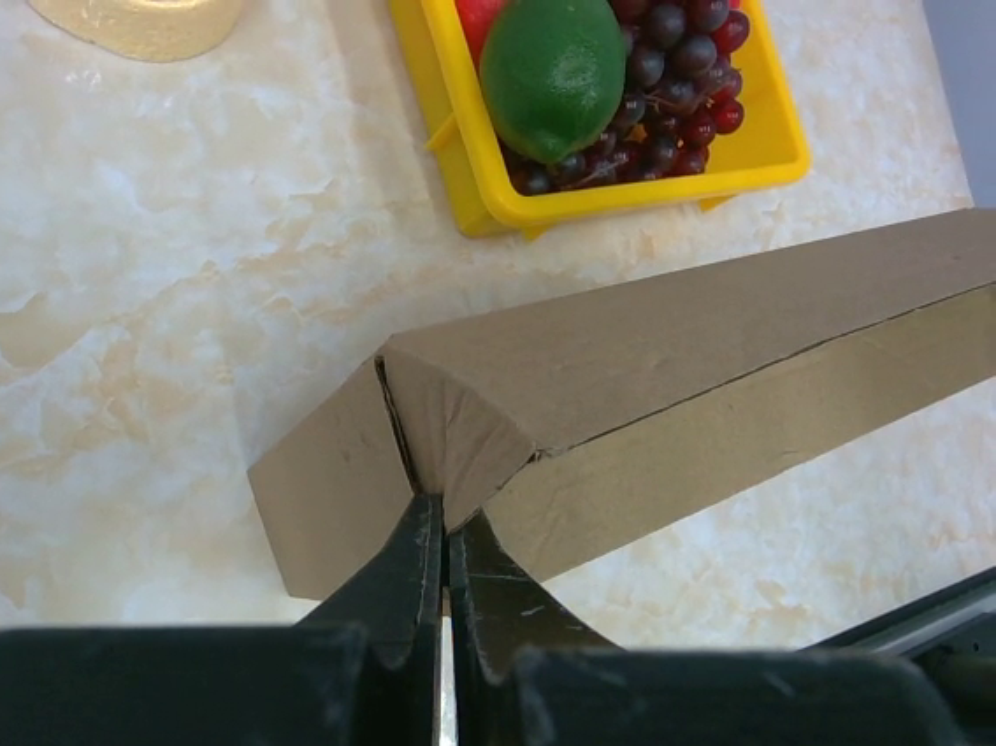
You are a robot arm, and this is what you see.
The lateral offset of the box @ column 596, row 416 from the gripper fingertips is 3 cm right.
